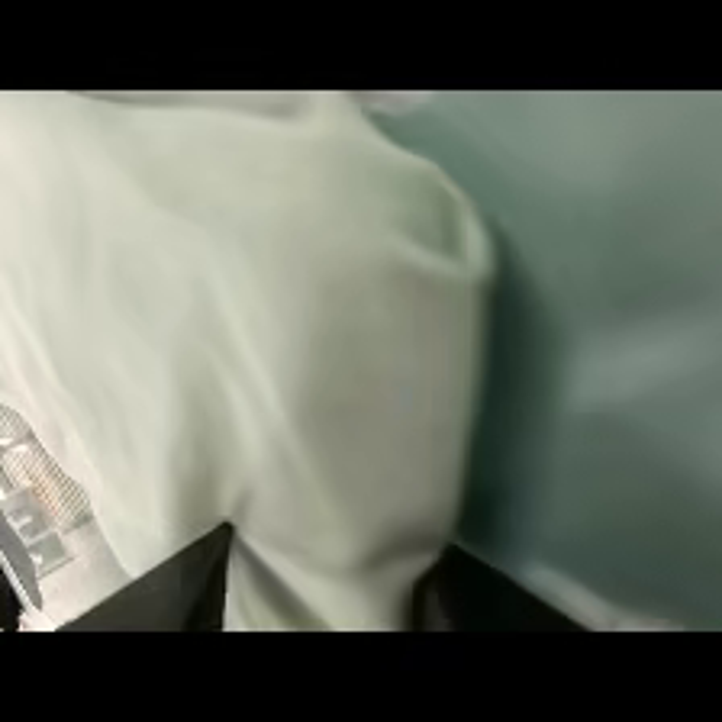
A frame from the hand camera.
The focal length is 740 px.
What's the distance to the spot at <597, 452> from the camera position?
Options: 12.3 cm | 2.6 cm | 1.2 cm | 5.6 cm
12.3 cm
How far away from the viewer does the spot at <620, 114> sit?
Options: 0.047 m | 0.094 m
0.094 m
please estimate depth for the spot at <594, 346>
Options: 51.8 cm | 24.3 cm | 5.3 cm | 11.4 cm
11.4 cm
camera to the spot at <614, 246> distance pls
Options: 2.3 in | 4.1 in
4.1 in
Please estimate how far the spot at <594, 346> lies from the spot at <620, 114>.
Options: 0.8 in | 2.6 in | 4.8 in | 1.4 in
1.4 in
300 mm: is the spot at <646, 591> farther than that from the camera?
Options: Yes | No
No
